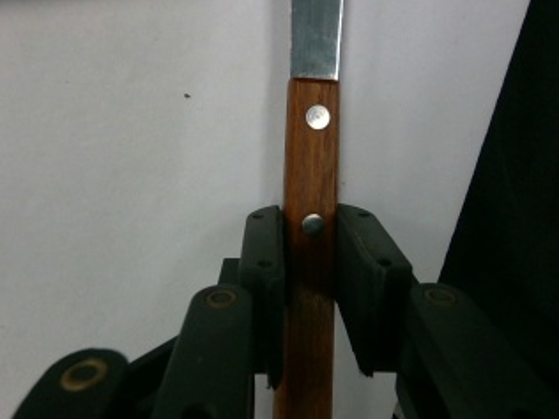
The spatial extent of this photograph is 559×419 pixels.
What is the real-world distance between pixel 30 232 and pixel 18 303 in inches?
0.86

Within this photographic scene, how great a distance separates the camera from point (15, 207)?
111mm

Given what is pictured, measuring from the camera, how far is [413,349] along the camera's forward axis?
0.069m

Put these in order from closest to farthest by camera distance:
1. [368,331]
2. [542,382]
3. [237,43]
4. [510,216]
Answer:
[542,382] → [368,331] → [237,43] → [510,216]

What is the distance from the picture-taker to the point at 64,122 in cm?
10.9

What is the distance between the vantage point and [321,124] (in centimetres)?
8.9

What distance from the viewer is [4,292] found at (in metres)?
0.113

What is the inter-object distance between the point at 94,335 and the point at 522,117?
0.511 feet

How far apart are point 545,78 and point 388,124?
2.44 inches

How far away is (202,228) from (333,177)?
0.043 m

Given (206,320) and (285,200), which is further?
(285,200)

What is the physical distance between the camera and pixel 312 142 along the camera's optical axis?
8.9 cm

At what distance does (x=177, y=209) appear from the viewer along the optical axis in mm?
111

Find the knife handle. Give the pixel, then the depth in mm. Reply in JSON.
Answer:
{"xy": [310, 158], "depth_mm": 89}

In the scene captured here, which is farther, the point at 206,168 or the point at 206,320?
the point at 206,168

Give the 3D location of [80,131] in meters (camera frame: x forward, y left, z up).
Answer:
(0.109, 0.057, 0.022)

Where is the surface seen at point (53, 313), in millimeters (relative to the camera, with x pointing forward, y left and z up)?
(113, 67, -31)

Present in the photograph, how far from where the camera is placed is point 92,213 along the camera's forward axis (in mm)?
111
